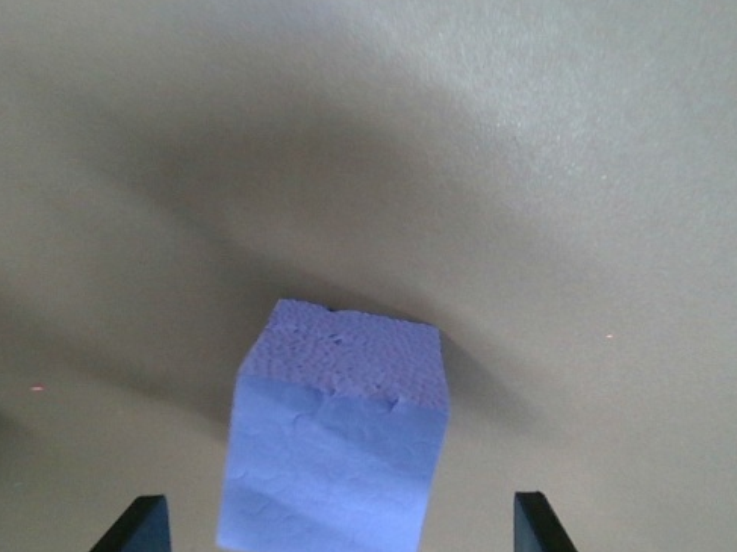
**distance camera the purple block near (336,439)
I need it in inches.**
about 6.1 in

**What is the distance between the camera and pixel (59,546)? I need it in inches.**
about 9.6 in

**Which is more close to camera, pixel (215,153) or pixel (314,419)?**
pixel (314,419)

